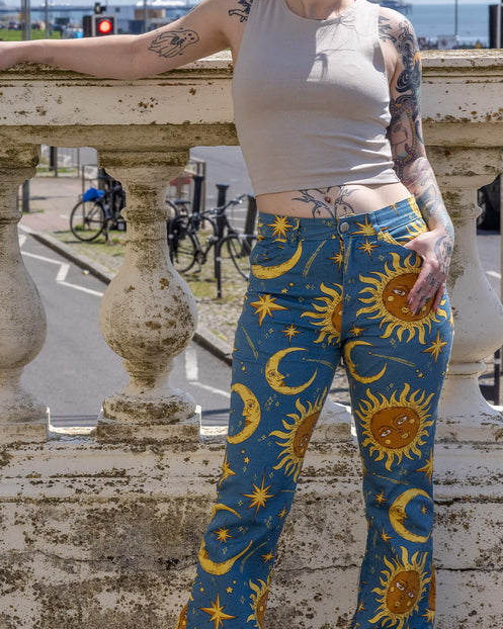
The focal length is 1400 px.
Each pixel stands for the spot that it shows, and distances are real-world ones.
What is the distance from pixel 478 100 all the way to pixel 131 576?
1.34 m

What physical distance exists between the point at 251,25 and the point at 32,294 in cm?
88

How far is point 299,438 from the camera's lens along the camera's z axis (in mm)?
2840

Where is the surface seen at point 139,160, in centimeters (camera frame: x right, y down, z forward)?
(-26, -35, 317)

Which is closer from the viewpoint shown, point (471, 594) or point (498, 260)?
point (471, 594)

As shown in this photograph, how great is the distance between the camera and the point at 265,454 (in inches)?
111

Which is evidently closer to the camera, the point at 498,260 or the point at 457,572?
the point at 457,572

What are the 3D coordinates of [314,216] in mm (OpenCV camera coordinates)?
(123, -191, 2731)

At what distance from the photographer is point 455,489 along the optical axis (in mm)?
3226

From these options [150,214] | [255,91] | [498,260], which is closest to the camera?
[255,91]

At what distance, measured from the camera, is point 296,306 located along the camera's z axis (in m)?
2.76

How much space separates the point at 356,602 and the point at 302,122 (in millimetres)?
1147

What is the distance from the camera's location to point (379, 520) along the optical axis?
295 cm

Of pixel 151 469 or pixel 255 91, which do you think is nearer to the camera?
pixel 255 91

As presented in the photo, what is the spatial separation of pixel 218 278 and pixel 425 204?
12904 mm

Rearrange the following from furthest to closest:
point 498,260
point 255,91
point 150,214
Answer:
point 498,260 → point 150,214 → point 255,91

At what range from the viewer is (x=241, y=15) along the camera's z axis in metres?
2.85

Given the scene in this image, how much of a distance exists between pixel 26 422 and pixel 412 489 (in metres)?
0.92

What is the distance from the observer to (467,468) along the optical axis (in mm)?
3245

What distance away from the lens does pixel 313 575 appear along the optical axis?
10.6 ft

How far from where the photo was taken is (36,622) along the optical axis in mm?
3230

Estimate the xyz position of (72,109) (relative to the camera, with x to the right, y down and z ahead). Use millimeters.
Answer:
(-397, -455, 3090)

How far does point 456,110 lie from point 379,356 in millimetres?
671
